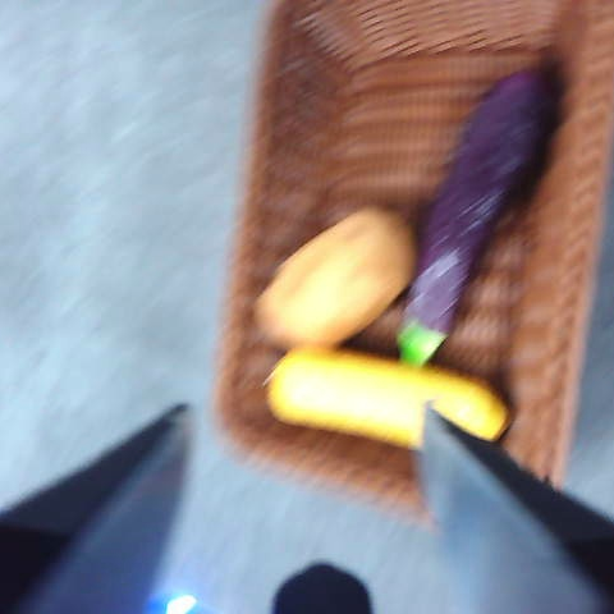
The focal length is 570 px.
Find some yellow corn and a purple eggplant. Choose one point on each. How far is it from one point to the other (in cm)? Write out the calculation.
Yellow corn: pixel (383, 397), depth ≈ 31.3 cm
Purple eggplant: pixel (480, 205), depth ≈ 30.2 cm
Offset across the image ≈ 11.4 cm
Depth offset = 31.3 - 30.2 = 1.1 cm
Distance = sqrt(offset across the image^2 + depth offset^2) = sqrt(11.4^2 + 1.1^2) = 11.5 cm
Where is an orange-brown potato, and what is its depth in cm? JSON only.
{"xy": [338, 276], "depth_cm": 30.7}
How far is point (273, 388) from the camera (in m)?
0.367
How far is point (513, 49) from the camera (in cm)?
33.1
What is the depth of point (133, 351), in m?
0.463
